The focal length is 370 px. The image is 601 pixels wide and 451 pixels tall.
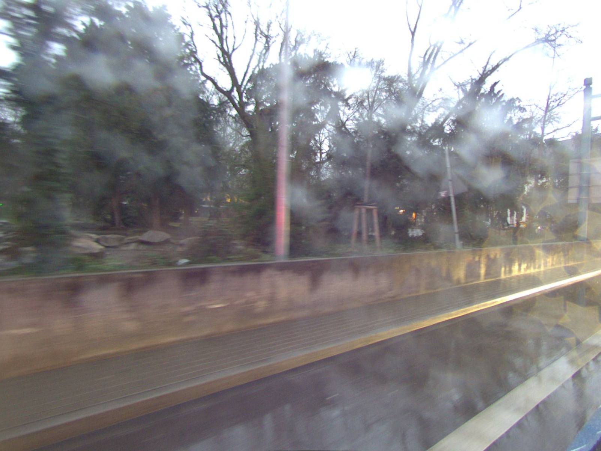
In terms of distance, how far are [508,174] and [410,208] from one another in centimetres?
1427

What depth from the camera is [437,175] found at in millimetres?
11067

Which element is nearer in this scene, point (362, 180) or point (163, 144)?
point (362, 180)

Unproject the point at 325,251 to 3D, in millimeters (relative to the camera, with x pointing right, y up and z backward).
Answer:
(686, -690, -10224)

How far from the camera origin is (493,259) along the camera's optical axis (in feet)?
29.2

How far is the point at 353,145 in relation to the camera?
551 inches

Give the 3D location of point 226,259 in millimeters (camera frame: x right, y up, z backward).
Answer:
(-1266, -571, -6484)

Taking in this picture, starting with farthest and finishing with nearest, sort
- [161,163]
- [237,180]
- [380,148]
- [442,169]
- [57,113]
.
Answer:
[161,163] → [380,148] → [442,169] → [237,180] → [57,113]

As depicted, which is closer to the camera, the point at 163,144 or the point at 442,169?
the point at 442,169

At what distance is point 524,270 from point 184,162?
15660mm

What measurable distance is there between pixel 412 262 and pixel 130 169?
1676 centimetres

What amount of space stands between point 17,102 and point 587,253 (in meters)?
17.5

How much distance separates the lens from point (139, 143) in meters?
18.5

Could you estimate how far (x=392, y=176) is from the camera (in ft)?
43.5

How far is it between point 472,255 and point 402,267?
2575mm

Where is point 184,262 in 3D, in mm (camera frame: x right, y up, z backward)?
(-2221, -685, -7289)

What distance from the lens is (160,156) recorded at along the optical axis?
1949 centimetres

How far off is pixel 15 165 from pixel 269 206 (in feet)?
249

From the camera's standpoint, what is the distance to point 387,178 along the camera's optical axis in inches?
542

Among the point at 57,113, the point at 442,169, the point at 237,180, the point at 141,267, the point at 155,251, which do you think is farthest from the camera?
the point at 442,169

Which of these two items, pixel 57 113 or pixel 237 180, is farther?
pixel 237 180

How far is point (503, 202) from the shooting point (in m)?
20.5

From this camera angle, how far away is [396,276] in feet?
21.6
